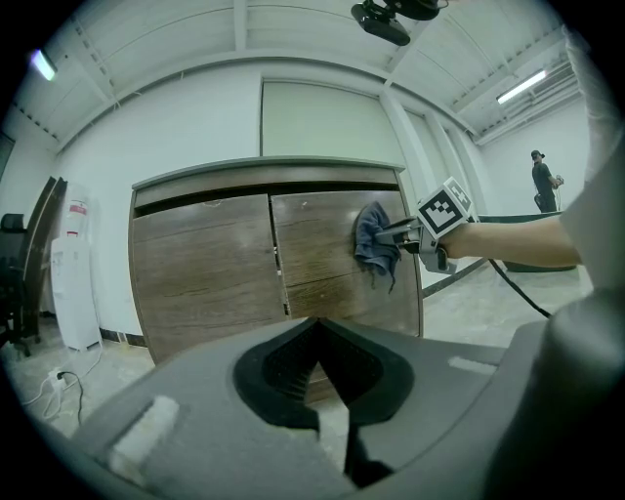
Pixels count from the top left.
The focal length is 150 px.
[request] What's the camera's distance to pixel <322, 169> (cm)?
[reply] 34 cm.
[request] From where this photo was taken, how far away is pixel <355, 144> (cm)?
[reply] 123 cm.
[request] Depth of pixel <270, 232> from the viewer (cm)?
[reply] 30 cm.
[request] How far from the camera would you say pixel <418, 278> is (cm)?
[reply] 37 cm.
